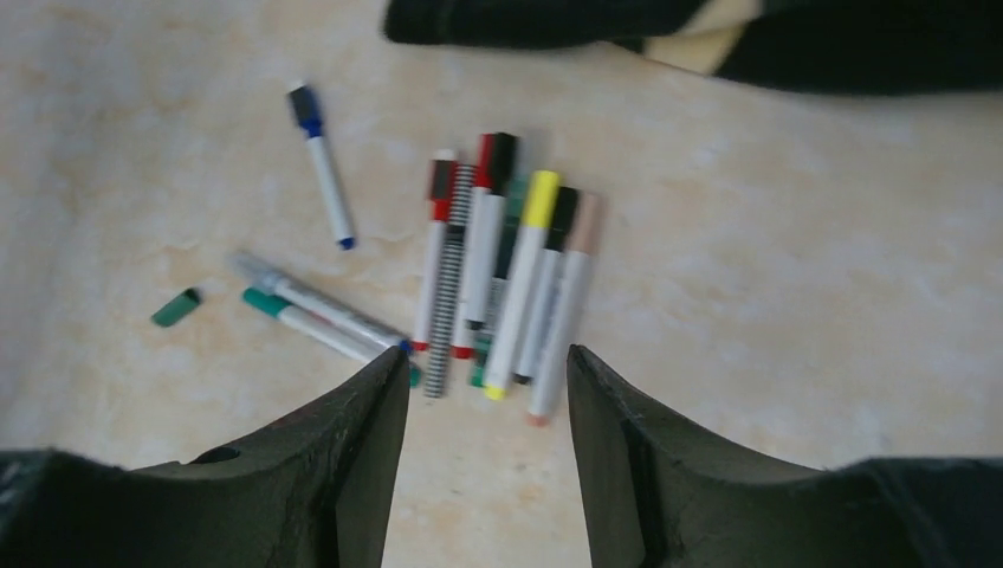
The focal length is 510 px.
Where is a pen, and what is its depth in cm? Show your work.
Location: (304, 105)
Edge pixels: (298, 82), (346, 250)
Span in the image = √((346 - 298)² + (250 - 82)²) = 175 px
Real span ≈ 10.7 cm
Distance = focal length × real span / span in the image = 510 × 10.7 / 175 = 31.2 cm
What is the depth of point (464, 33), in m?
0.275
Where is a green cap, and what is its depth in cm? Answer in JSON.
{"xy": [263, 301], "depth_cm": 30.3}
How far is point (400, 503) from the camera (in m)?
0.283
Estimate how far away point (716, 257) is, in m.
0.254
